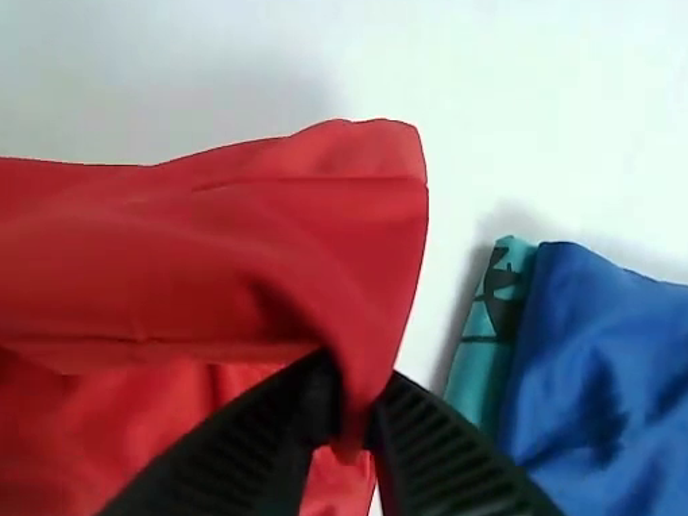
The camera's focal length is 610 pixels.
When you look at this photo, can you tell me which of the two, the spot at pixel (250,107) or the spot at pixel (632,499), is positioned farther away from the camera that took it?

the spot at pixel (250,107)

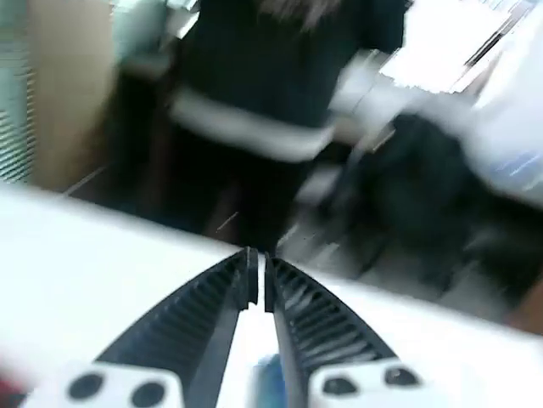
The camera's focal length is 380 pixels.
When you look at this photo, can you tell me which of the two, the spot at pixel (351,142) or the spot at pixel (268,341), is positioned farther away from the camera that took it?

the spot at pixel (351,142)

